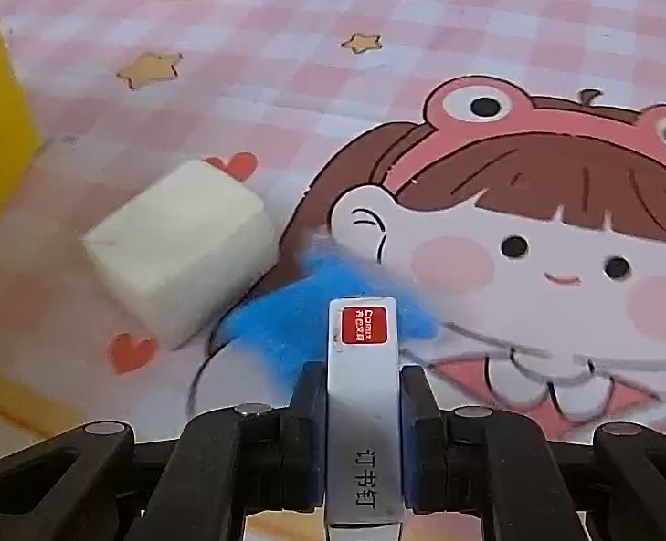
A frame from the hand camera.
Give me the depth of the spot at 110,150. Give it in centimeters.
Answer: Around 28.8 cm.
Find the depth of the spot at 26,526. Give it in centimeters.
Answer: Around 6.4 cm.
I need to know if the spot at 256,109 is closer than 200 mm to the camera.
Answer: No.
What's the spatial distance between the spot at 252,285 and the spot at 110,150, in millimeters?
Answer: Around 110 mm.
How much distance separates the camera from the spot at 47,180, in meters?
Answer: Around 0.280 m.
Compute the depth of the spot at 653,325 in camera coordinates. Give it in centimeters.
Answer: Around 20.3 cm.
